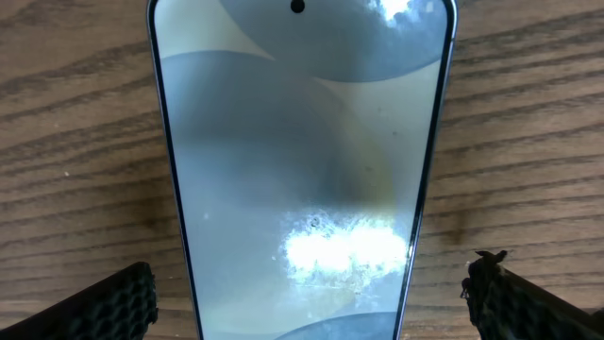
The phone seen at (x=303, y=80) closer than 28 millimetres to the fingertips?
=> Nope.
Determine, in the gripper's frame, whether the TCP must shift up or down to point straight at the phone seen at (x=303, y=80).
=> Up.
